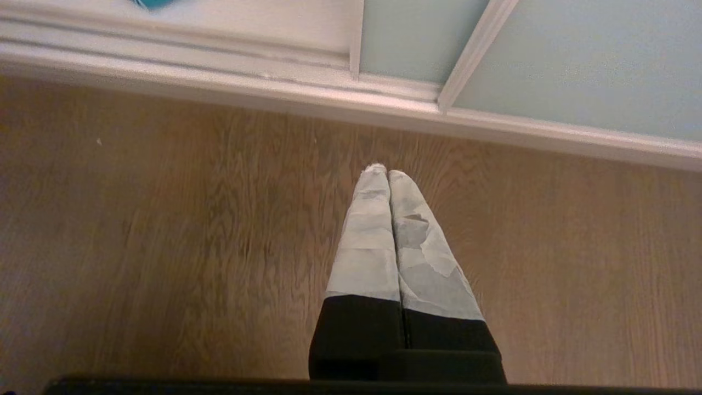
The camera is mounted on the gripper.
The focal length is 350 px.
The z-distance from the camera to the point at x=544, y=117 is 57.9cm.
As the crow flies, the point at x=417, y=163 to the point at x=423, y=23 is 26.0cm.
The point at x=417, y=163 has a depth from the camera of 66.5cm.
